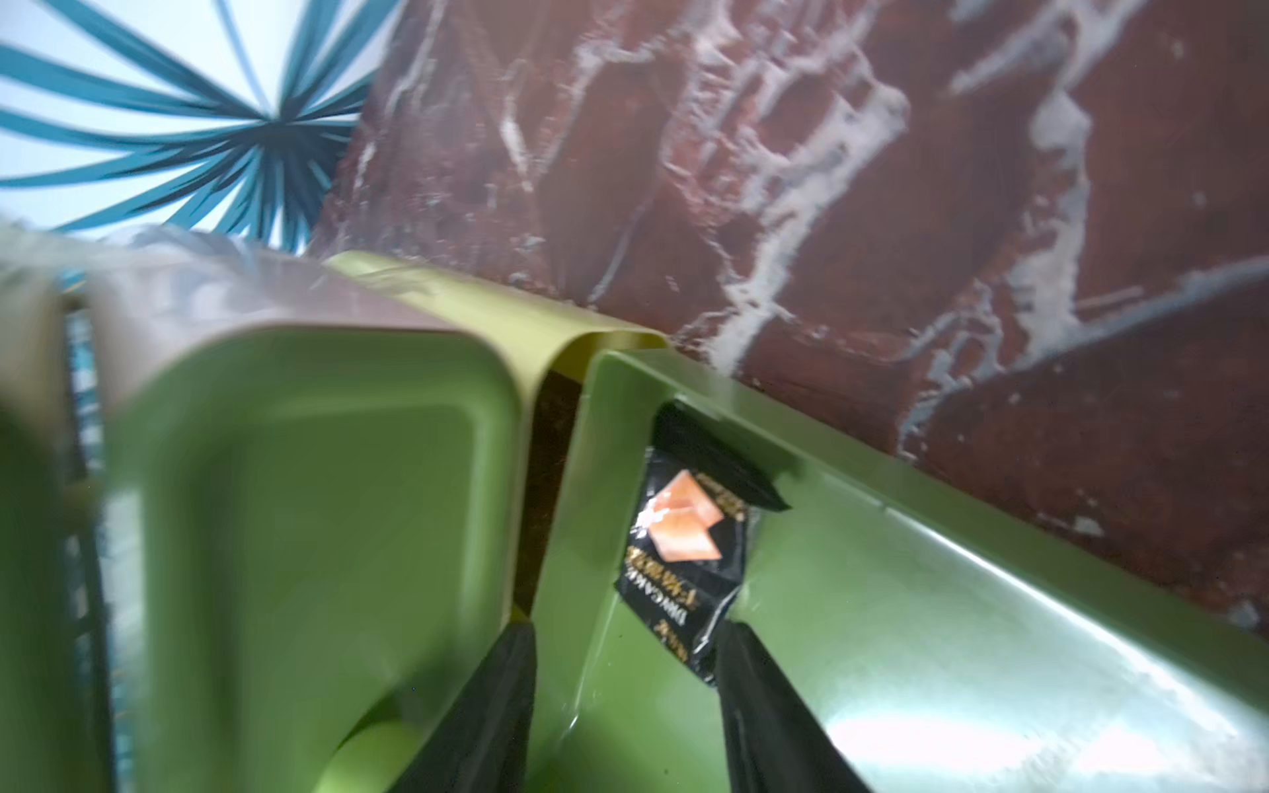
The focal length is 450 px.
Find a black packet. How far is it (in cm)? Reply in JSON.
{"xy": [707, 493], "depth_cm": 14.2}
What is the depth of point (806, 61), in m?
0.14
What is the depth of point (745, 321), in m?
0.16
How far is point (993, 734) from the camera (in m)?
0.12
